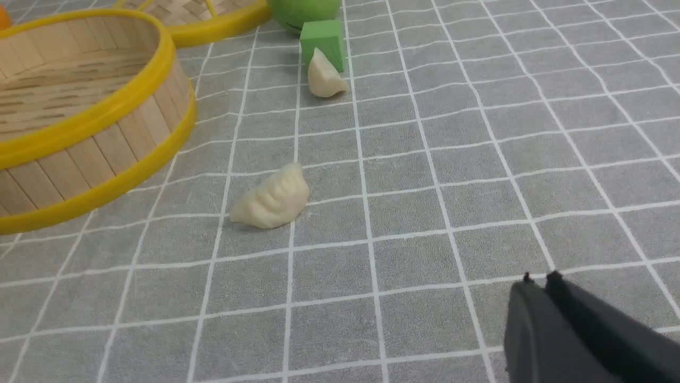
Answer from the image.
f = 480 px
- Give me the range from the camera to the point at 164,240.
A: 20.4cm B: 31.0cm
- B
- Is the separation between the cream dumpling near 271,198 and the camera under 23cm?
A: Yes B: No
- B
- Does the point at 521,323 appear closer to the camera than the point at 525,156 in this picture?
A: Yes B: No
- A
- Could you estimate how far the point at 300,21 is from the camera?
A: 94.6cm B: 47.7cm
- B
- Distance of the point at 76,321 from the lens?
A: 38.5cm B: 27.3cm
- B
